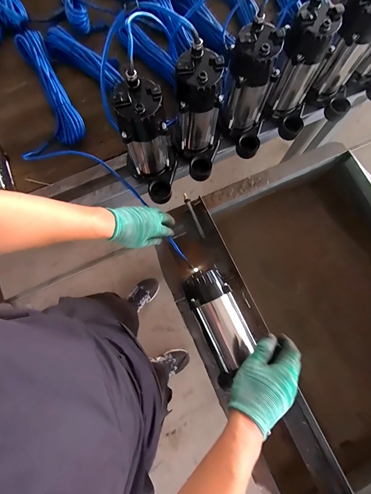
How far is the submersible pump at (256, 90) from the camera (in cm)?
57.5
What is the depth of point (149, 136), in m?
0.498
